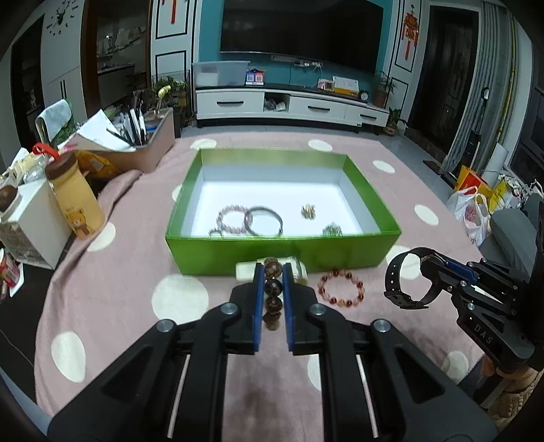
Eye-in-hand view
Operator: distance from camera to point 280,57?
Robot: The depth is 163.7 cm.
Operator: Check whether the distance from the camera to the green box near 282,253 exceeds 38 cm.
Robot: no
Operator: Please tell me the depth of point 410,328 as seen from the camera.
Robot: Depth: 19.9 cm.
